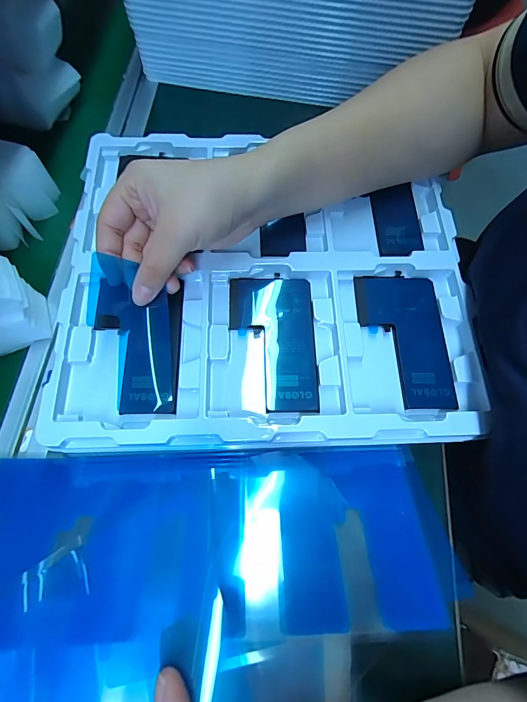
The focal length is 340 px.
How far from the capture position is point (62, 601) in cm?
19.8

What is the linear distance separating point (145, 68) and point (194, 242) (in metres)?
0.310

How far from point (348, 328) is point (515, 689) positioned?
24.7cm

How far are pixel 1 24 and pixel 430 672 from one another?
609mm

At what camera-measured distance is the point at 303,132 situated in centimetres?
24.6

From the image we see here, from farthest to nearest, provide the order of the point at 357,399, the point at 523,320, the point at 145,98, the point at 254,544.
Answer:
the point at 145,98, the point at 357,399, the point at 254,544, the point at 523,320

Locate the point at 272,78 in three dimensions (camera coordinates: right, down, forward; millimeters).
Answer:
(10, -298, 376)

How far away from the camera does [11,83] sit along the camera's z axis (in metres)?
0.329

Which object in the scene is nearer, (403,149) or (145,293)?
(145,293)

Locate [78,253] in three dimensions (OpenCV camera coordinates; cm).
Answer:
(-15.1, -8.0, 28.0)

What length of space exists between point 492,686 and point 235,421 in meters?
0.225

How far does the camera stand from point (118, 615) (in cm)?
19.7

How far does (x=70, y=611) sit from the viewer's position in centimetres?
19.5

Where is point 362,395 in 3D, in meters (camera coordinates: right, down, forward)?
(0.074, 0.033, 0.257)

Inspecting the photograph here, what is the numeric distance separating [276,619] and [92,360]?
20.8 centimetres

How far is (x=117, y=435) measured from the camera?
0.231 m

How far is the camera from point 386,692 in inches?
8.42

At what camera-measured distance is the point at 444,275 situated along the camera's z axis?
0.938 feet

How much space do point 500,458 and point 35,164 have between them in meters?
0.451

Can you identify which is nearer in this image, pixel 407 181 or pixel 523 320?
pixel 523 320

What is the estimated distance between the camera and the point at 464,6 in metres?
0.295

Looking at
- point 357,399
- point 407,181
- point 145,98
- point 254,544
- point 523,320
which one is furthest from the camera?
point 145,98

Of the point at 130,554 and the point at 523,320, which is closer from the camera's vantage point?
the point at 523,320
